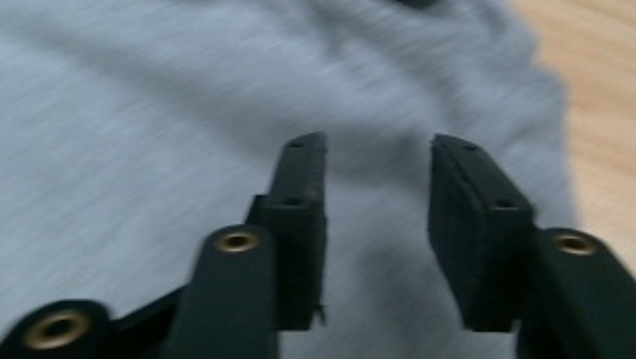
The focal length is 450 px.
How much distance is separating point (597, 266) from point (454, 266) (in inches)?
1.07

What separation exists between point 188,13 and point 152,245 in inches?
4.18

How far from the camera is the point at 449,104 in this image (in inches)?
6.64

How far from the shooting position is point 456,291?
85 millimetres

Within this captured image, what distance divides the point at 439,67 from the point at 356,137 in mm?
47

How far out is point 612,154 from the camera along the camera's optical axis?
161 mm

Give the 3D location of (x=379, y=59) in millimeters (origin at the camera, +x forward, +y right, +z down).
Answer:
(180, 25, -49)

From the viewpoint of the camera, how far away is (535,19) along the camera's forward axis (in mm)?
191

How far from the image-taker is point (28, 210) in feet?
0.491

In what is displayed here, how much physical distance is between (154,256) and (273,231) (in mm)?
75

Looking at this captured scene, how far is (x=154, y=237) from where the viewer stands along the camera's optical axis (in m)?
0.143

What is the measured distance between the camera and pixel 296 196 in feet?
0.260

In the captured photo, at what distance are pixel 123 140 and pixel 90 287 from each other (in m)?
0.059

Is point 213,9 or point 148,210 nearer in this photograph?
point 148,210

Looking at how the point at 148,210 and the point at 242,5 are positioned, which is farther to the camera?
the point at 242,5

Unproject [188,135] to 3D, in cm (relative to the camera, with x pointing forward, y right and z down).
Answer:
(16.9, -4.8, -1.6)

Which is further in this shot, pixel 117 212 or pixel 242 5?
pixel 242 5

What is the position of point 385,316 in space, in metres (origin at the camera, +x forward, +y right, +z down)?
(0.123, 0.018, 0.037)

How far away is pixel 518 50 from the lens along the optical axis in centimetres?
18.0

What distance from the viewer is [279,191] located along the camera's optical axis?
0.081 metres

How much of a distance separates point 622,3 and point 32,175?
0.253 metres
